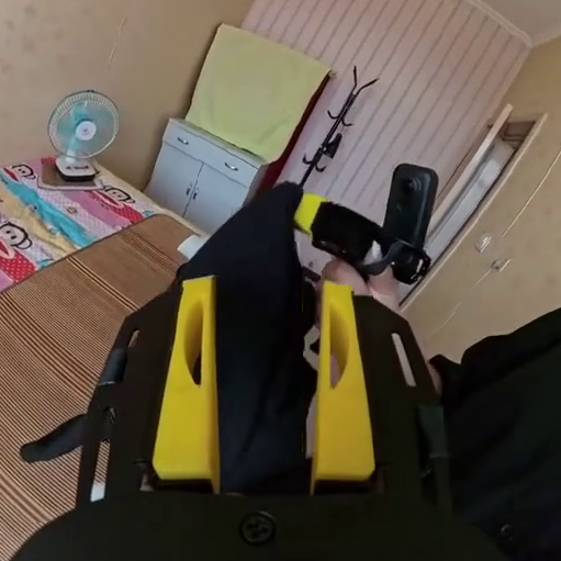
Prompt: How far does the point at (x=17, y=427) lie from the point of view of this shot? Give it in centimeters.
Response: roughly 48.6 cm

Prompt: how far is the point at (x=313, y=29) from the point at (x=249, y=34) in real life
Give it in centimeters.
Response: roughly 46.4 cm

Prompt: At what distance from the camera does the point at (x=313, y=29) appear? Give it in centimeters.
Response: roughly 178.5 cm

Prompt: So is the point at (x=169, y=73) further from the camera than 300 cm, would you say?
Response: nope

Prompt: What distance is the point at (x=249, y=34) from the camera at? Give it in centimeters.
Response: roughly 172.2 cm

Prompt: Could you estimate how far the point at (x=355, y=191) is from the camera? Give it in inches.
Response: roughly 89.5 in

